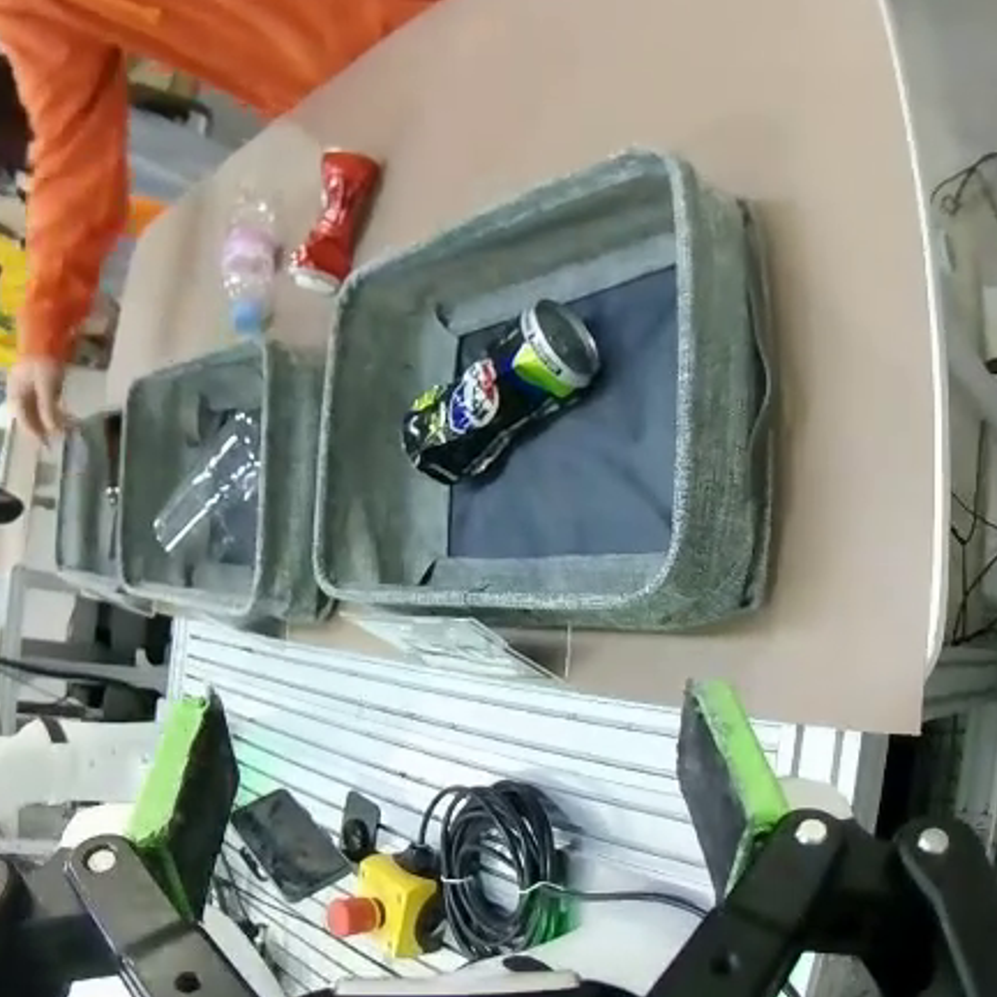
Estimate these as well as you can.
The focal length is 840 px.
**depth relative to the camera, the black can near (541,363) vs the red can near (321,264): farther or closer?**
closer

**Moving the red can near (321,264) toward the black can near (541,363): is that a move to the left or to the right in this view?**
right

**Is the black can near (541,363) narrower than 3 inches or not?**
yes

